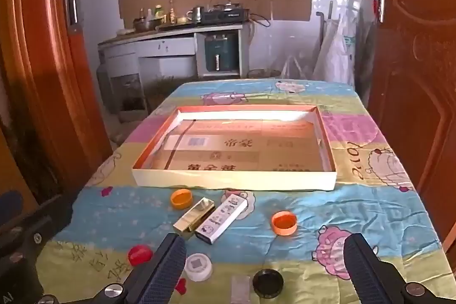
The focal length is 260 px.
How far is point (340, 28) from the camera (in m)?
1.337
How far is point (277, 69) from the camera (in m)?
2.189
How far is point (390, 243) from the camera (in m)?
0.280
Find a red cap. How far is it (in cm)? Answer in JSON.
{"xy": [139, 254], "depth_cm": 25.7}
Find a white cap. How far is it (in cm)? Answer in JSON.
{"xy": [198, 264], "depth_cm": 25.1}
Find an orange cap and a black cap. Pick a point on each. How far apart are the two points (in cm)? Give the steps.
Orange cap: at (284, 222), depth ≈ 30.7 cm
Black cap: at (268, 281), depth ≈ 23.8 cm
Offset in the image plane ≈ 5.0 cm
Depth offset = 30.7 − 23.8 = 6.9 cm
Total distance = √(offset in the image plane² + depth offset²) = √(5.0² + 6.9²) = 8.5 cm
